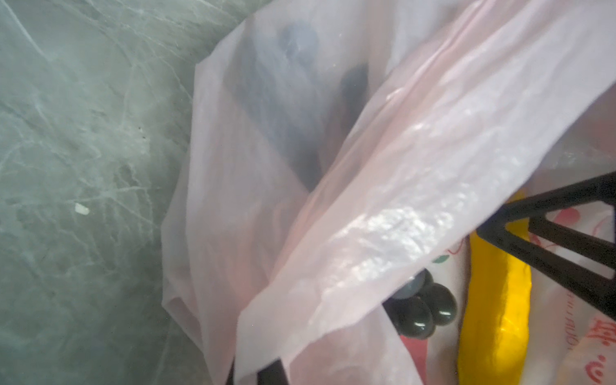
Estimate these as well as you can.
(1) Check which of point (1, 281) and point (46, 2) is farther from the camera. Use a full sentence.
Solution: For point (1, 281) versus point (46, 2), the deeper object is point (46, 2).
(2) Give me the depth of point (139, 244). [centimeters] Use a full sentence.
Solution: Seen from the camera, point (139, 244) lies at a depth of 11.0 cm.
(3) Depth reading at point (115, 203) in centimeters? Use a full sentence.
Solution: Seen from the camera, point (115, 203) lies at a depth of 10.8 cm.
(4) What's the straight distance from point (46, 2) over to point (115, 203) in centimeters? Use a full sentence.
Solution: Taking depth into account, point (46, 2) and point (115, 203) are 9.5 cm apart.
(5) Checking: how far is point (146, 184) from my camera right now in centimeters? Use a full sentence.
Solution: The image puts point (146, 184) at a depth of 11.6 cm.
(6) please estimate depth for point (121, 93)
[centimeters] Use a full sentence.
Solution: The camera depth at point (121, 93) is 11.7 cm.
